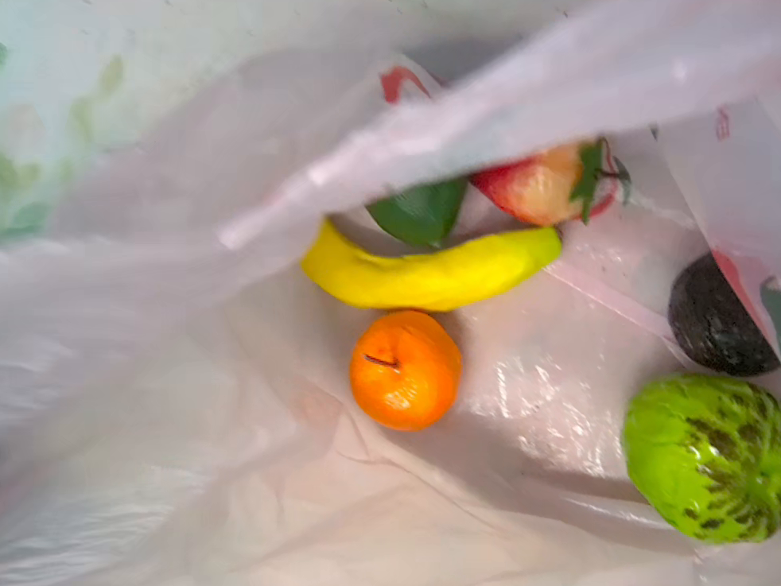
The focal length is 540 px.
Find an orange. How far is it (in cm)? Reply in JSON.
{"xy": [404, 371], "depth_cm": 27.8}
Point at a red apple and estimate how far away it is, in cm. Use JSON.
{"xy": [545, 184], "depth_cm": 26.7}
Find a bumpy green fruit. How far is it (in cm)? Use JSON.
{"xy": [714, 456], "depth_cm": 22.7}
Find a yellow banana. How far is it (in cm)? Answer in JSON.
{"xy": [428, 276], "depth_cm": 29.1}
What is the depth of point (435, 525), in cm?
32.2
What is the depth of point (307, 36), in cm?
35.0
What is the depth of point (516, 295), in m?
0.313
